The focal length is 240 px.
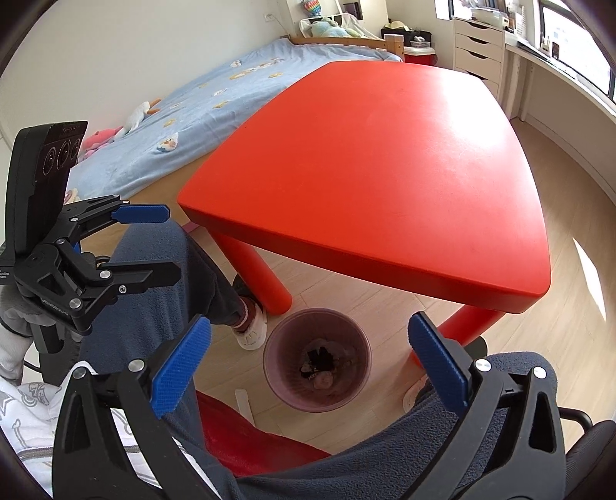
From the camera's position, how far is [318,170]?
0.943ft

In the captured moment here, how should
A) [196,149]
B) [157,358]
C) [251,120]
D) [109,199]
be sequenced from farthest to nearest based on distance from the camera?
1. [196,149]
2. [251,120]
3. [109,199]
4. [157,358]

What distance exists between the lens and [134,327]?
20.3 centimetres

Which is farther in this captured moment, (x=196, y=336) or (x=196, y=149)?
(x=196, y=149)

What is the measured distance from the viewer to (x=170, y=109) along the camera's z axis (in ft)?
3.354

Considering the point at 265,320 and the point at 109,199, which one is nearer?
the point at 109,199

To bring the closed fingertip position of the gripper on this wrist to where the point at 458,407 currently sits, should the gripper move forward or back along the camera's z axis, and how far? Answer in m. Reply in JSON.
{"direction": "back", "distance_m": 0.074}

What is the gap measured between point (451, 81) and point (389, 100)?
0.272m

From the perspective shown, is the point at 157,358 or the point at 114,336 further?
the point at 114,336

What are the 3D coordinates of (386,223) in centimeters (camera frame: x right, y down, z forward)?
(7.7, -2.5, 22.1)

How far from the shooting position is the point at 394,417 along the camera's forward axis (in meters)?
0.467

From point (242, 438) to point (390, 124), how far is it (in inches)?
20.68

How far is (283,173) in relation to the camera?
0.977 feet

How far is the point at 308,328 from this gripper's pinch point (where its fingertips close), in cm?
42.6

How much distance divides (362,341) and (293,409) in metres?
0.317

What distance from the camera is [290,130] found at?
0.363 metres

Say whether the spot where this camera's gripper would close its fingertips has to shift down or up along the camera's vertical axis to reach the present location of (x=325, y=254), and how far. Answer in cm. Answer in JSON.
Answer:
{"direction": "up", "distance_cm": 3.1}

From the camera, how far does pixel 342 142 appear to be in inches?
12.38

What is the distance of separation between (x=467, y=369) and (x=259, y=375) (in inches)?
25.90

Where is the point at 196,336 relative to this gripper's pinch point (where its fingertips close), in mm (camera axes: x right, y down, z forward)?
(-51, 3, -36)

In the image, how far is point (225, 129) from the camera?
2.160ft

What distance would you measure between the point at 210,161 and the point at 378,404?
668 mm

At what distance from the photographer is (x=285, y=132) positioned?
1.198 feet

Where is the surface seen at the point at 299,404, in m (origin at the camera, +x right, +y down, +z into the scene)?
(-0.015, 0.296, 0.384)

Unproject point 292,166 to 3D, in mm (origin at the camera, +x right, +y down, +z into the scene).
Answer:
(-21, -110, 303)

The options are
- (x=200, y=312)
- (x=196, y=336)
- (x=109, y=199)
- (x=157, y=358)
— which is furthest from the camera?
(x=200, y=312)

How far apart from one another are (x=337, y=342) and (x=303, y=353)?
0.320ft
